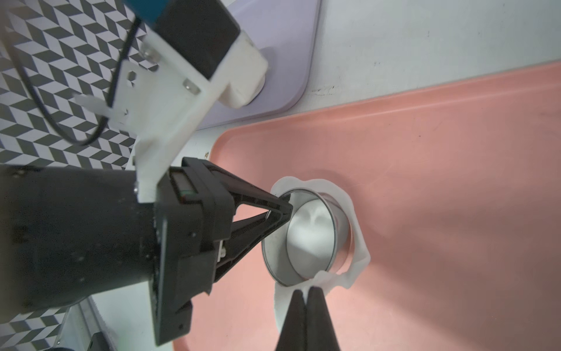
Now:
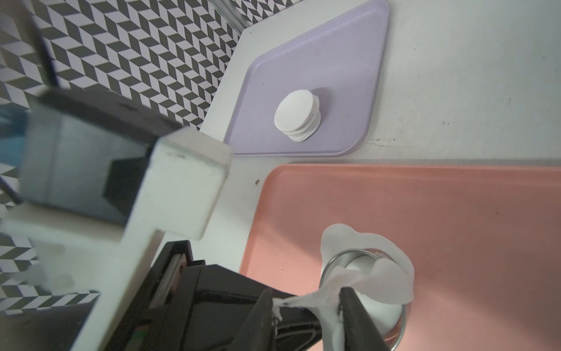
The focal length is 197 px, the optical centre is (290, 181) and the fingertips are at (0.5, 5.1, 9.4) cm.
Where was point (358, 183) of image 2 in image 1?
[301, 133]
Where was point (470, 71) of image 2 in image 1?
[394, 14]
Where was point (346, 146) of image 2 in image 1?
[288, 99]
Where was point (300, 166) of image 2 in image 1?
[246, 127]
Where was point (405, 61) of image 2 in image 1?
[339, 13]
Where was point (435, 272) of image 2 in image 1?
[371, 201]
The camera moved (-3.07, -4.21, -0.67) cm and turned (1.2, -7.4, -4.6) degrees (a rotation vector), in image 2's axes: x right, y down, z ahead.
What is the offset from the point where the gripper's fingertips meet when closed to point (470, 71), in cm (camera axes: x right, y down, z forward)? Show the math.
Match in image 1: (394, 14)
Lens distortion: small, but non-square pixels can throw off triangulation
Depth by eye ≈ 18.3 cm
Right of the camera ≈ 16.8 cm
Down from the camera ≈ -9.7 cm
Offset = (right, down, depth) − fingertips = (16.8, -9.7, 18.3) − (0.5, 5.1, 9.4) = (16.3, -14.8, 8.9) cm
If I closed now, would that point be between the fingertips? no
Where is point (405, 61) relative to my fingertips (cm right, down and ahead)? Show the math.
Match in image 1: (339, 13)
Lens distortion: small
Without the rotation = (339, 13) rotated by (-1.2, 7.4, 4.6) degrees = (380, 18)
Disparity in y = 18 − 61 = -43 px
Pixels from centre = 18 − 181 = -163 px
Depth = (focal length × move down − pixels from centre × move ahead) ÷ disparity = (197 × (-4.21) − (-163) × (-0.67)) ÷ (-43) = (-829.37 − 109.21) ÷ (-43) = -938.58 ÷ (-43) = 21.8 cm
Right of the camera ≈ 12.8 cm
Down from the camera ≈ -12.5 cm
Offset = (right, down, depth) − fingertips = (12.8, -12.5, 21.8) − (0.5, 5.1, 9.4) = (12.3, -17.6, 12.4) cm
If I closed now, would that point be between the fingertips? no
